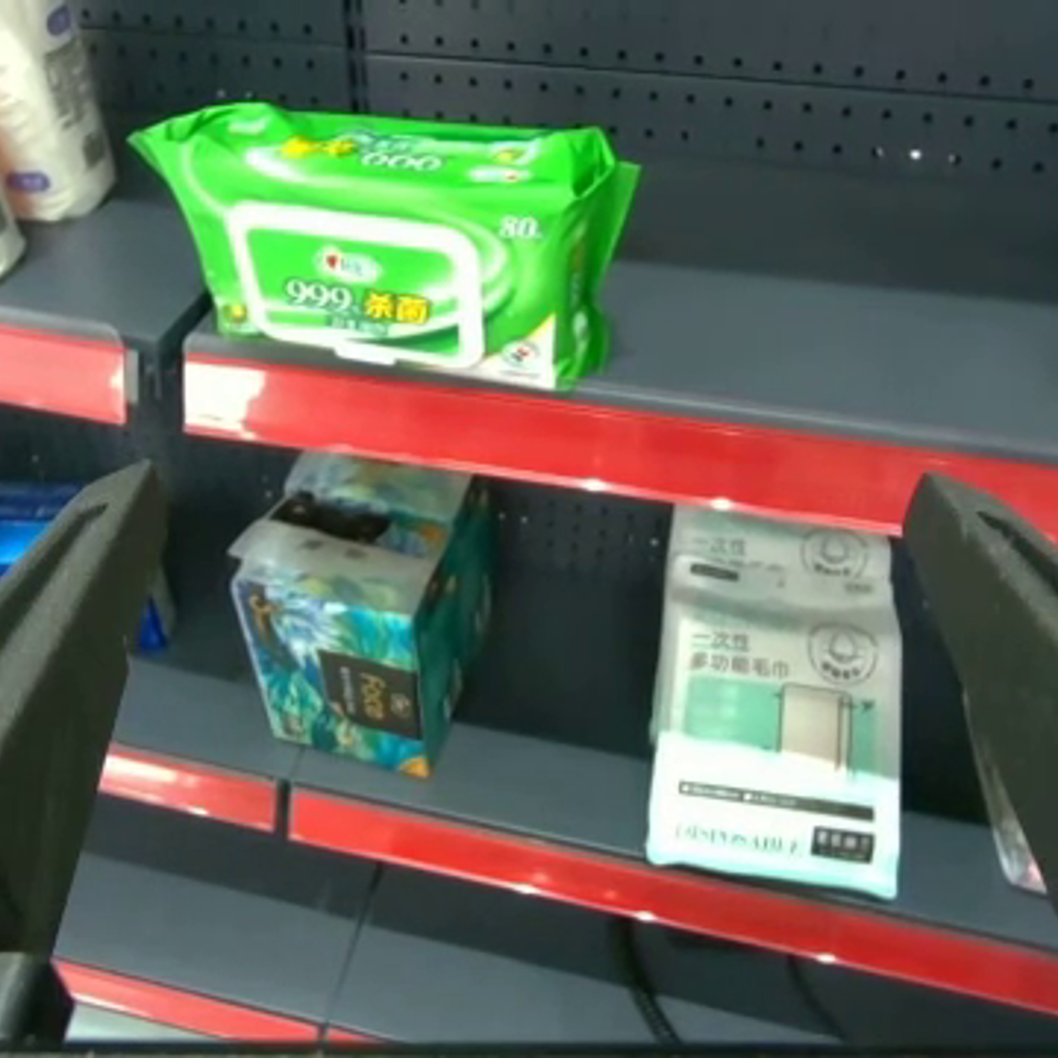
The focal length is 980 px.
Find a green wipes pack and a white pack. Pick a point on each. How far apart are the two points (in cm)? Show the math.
Green wipes pack: at (398, 236), depth ≈ 39.5 cm
White pack: at (780, 706), depth ≈ 70.1 cm
Offset in the image plane ≈ 35.0 cm
Depth offset = 70.1 - 39.5 = 30.6 cm
Total distance = √(offset in the image plane² + depth offset²) = √(35.0² + 30.6²) = 46.5 cm
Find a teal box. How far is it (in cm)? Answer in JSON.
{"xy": [365, 633], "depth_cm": 64.0}
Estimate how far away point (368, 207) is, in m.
0.39
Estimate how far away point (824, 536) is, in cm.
78.5
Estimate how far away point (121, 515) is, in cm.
11.8
